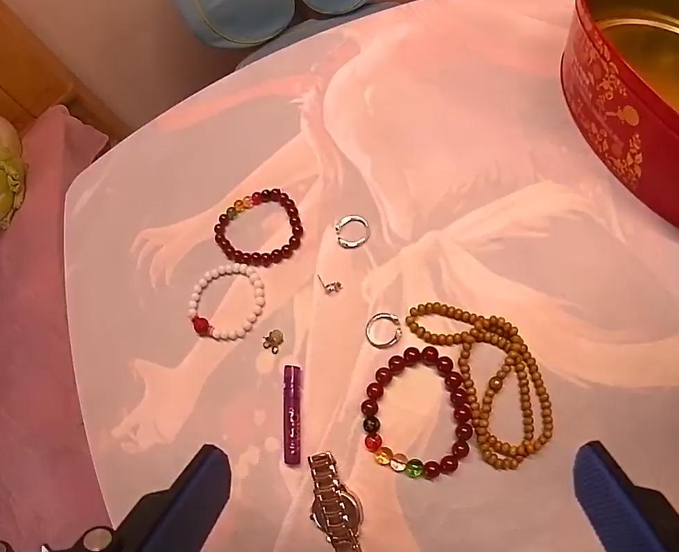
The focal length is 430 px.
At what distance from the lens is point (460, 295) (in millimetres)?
251

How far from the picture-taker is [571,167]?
0.261m

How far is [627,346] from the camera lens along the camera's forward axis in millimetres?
213

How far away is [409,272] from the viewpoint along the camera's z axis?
264 mm

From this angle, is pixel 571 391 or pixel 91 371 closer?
pixel 571 391

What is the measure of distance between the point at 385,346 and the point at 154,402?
174 millimetres

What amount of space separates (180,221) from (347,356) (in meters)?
0.178

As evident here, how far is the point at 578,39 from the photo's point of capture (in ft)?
0.761

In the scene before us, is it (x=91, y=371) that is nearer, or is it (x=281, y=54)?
(x=91, y=371)

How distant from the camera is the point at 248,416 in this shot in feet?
0.850

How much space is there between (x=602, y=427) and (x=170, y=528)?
230mm

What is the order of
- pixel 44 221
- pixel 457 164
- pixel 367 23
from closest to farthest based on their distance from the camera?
pixel 457 164 < pixel 367 23 < pixel 44 221

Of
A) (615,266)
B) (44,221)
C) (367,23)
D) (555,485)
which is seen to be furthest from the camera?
(44,221)

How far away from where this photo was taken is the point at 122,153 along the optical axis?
38.1 centimetres

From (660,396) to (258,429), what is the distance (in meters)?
0.255

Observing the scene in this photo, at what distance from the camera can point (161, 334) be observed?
0.974ft

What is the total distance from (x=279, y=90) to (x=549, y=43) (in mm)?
241

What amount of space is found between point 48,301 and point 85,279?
0.454 meters

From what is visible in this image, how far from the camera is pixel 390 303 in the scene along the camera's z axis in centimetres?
26.0

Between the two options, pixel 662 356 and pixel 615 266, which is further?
pixel 615 266

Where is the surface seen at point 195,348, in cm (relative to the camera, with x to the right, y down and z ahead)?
(-10.2, 4.8, 28.5)

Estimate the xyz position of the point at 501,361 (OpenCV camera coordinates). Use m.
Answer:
(0.094, 0.049, 0.230)

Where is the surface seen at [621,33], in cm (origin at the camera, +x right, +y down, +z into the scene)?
(24.7, -23.9, 28.5)
